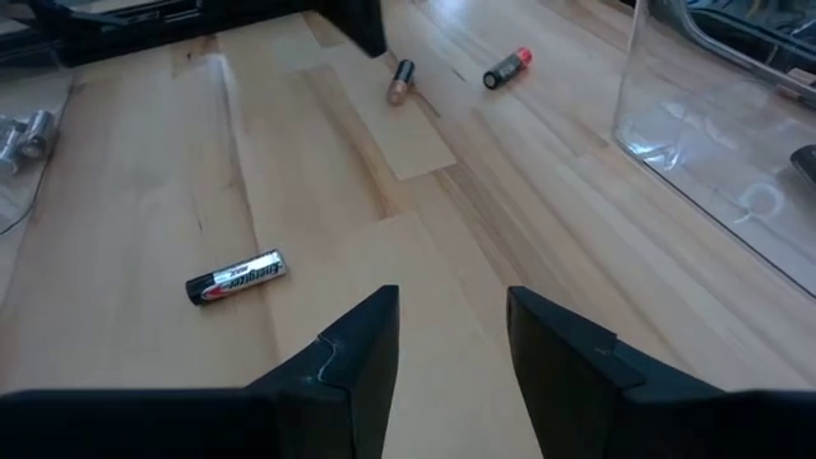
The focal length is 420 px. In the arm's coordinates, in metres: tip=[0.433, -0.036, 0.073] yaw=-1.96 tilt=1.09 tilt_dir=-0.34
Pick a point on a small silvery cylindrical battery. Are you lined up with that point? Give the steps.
Small silvery cylindrical battery: at (38, 140)
Spot straight below the gripper: (457, 408)
Gap right in the picture ≈ -0.298 m
Gap up in the picture ≈ 0.196 m
Picture right, in the arm's axes = (cos(yaw), sin(yaw)) = (cos(-1.96), sin(-1.96)) = (-0.379, -0.925)
Picture up, in the arm's axes = (-sin(yaw), cos(yaw)) = (0.925, -0.379)
Move = gap right · picture right + gap up · picture up = -0.298 · (-0.379, -0.925) + 0.196 · (0.925, -0.379) = (0.294, 0.201) m
New position = tip + move = (0.433, -0.036) + (0.294, 0.201) = (0.727, 0.165) m
Distance to move = √(0.294² + 0.201²) = 0.356 m
Lined up (within 0.02 m)? 0.356 ≥ 0.02, so no
